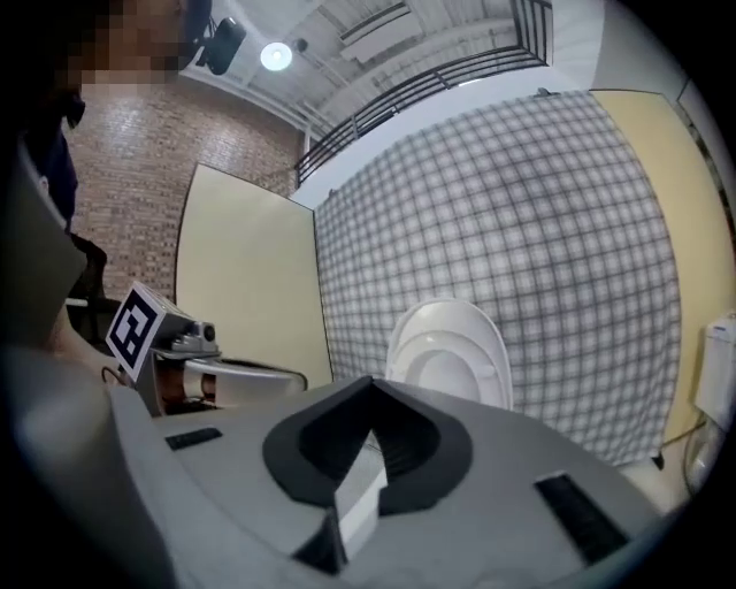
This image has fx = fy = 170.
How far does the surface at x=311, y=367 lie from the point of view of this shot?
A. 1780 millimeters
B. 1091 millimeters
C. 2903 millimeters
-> B. 1091 millimeters
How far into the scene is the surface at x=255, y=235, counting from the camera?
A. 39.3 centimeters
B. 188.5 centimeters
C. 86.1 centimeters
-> C. 86.1 centimeters
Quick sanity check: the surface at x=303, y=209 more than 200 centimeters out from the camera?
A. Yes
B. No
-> B. No
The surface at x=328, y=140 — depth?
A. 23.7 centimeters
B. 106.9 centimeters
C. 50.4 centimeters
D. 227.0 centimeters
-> D. 227.0 centimeters
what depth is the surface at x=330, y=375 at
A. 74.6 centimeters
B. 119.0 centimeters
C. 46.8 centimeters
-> B. 119.0 centimeters
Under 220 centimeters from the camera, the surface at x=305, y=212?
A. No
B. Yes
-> B. Yes
